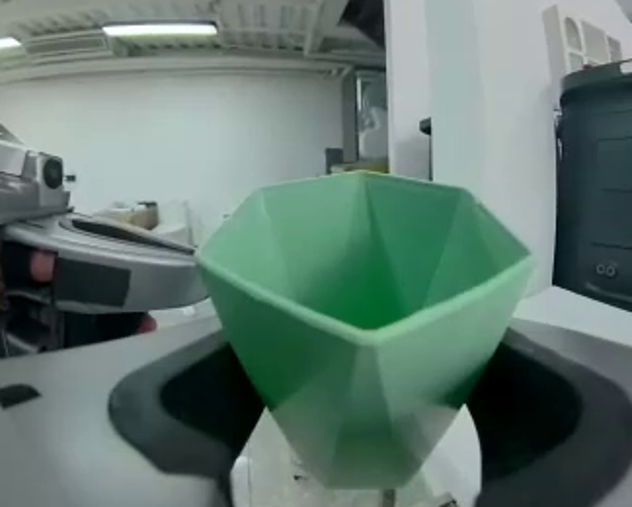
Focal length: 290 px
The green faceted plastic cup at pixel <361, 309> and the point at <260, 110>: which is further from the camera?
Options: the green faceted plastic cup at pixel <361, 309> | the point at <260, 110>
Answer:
the point at <260, 110>
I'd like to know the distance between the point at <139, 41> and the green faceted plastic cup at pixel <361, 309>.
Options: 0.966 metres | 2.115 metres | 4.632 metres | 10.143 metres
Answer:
4.632 metres
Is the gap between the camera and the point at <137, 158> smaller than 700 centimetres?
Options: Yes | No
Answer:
Yes
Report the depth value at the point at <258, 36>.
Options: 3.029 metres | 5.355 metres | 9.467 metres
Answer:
3.029 metres
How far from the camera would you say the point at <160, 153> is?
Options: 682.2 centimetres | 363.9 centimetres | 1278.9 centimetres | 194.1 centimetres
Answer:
363.9 centimetres
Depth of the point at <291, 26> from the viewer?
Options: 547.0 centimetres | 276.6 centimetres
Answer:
276.6 centimetres
